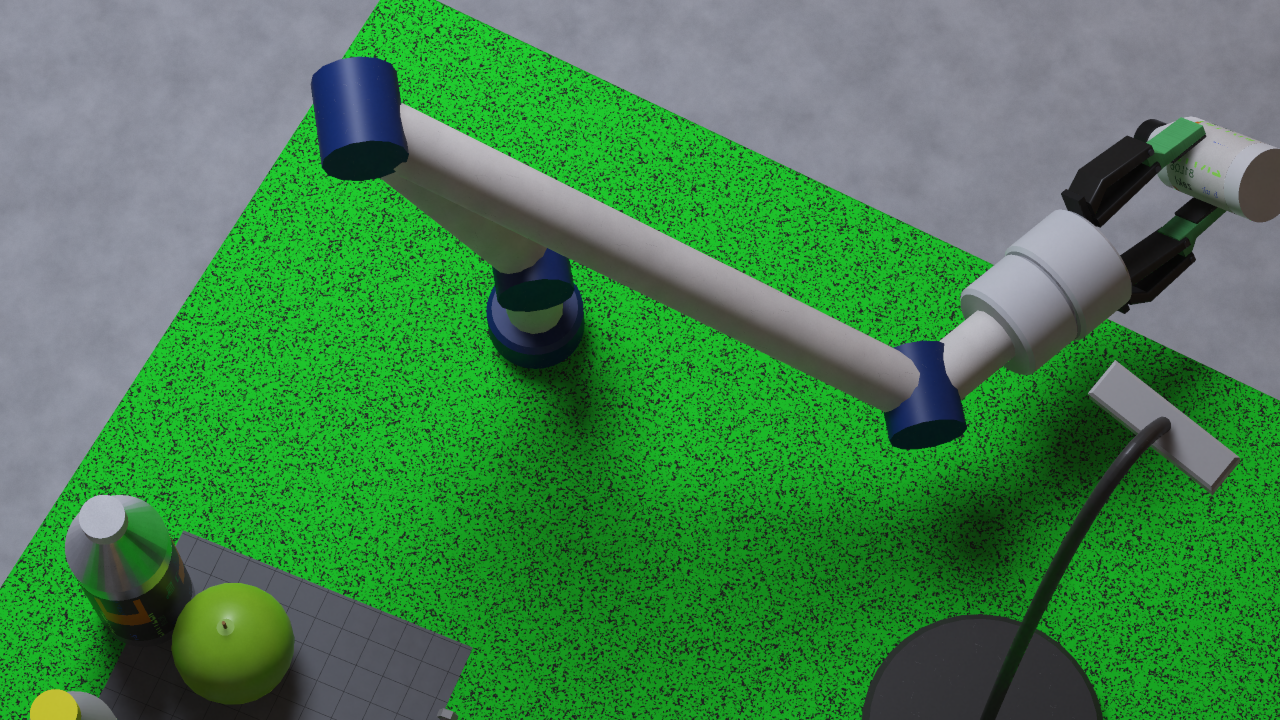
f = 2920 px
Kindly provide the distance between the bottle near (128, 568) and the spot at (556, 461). 0.34 m
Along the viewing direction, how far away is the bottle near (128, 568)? 1.93 m
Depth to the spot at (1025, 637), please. 1.81 m
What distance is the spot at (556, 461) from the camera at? 2.10 m
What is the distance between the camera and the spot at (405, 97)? 2.22 m
